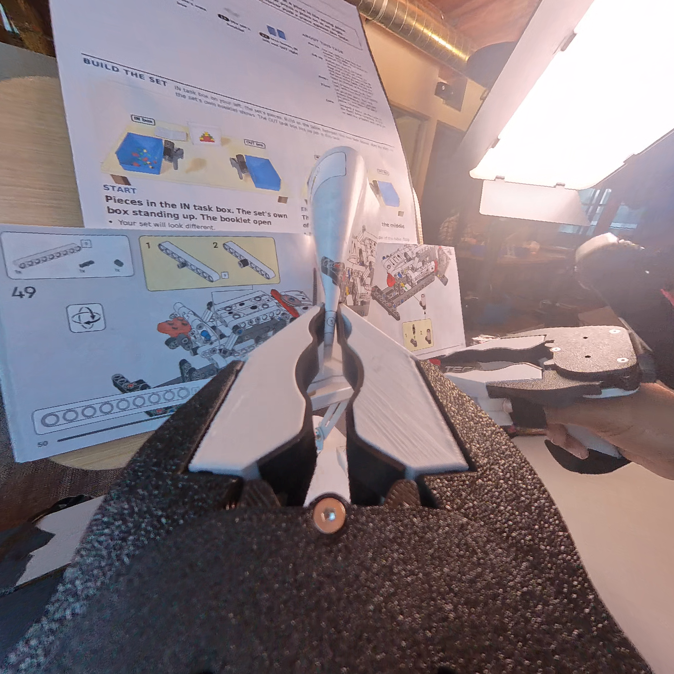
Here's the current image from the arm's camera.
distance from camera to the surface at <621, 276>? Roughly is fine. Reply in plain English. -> The z-distance from the camera to the surface at <621, 276> is 0.18 meters.
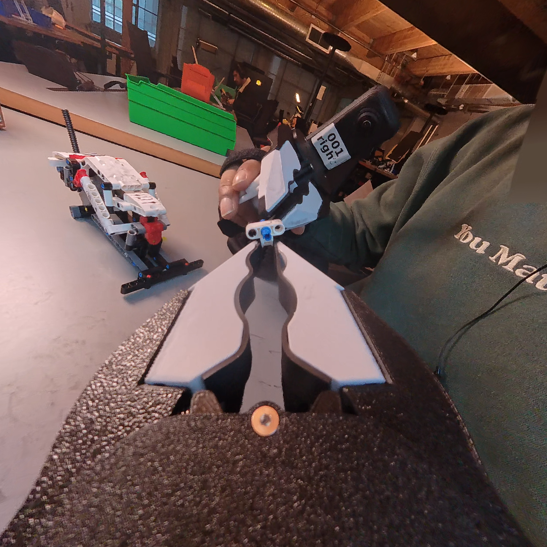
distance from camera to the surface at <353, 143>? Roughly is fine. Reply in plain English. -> The z-distance from the camera to the surface at <353, 143> is 0.24 meters.
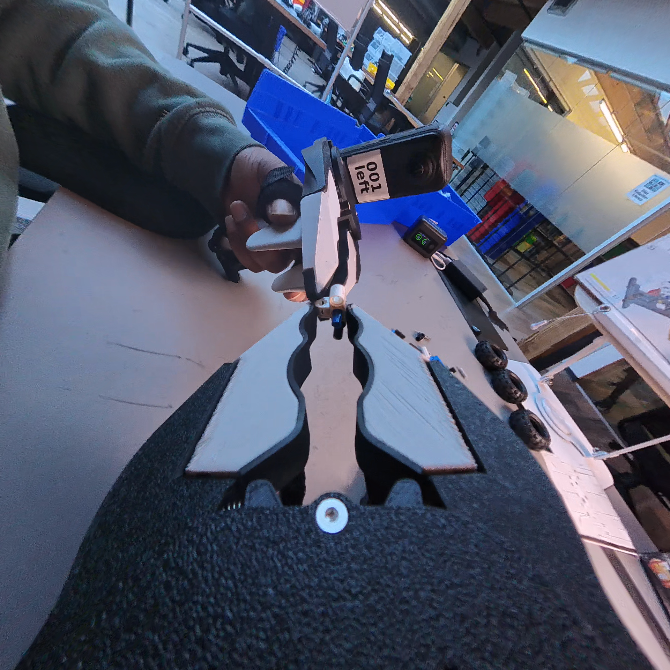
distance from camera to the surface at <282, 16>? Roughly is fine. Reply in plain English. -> The z-distance from the camera to the surface at <282, 16> is 2.13 meters.
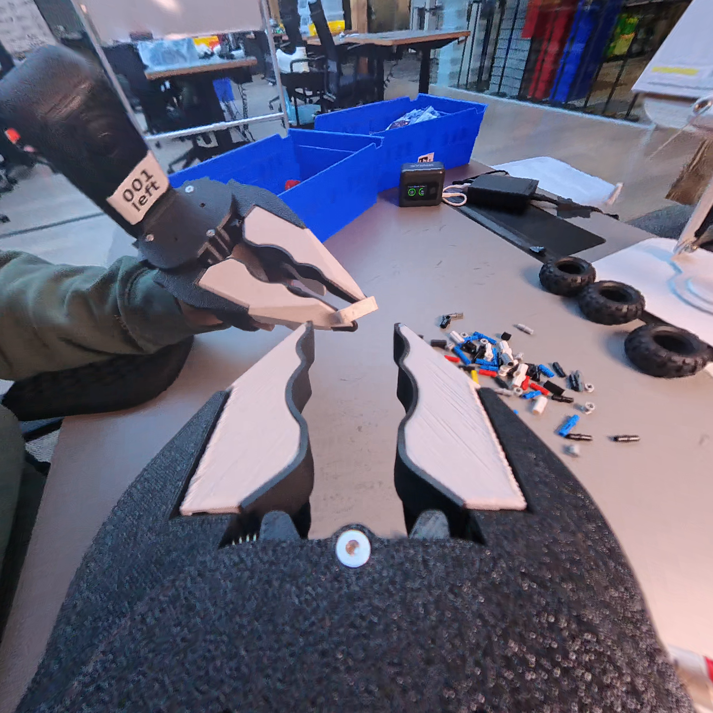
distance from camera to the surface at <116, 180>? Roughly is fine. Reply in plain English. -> The z-distance from the camera to the surface at <116, 180> is 0.17 meters.
